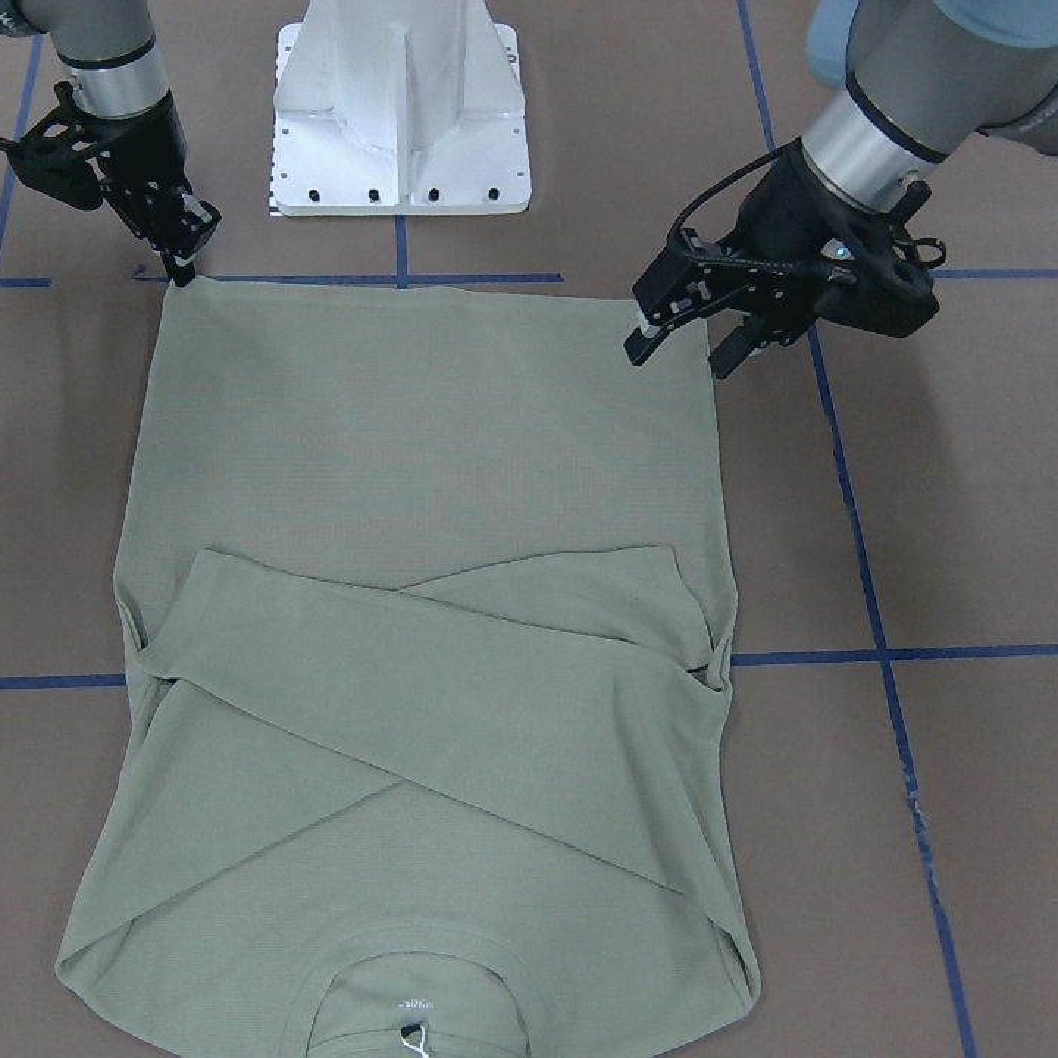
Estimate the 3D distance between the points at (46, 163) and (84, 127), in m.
0.041
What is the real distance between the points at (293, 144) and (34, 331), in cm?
32.4
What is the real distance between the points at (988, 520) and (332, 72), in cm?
75.4
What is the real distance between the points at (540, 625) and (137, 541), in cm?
34.8
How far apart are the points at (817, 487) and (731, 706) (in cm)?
23.3
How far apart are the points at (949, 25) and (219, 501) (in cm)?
63.7
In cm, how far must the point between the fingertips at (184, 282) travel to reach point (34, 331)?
14.9
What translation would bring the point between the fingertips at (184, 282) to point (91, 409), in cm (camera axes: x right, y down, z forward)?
-7.3, 12.4, -3.9
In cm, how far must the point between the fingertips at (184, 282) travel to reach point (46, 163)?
19.2
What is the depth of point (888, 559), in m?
0.894
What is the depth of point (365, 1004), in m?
0.723
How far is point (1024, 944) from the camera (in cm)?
76.4
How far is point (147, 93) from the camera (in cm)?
78.4
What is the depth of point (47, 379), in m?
0.930
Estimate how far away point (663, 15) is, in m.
1.178
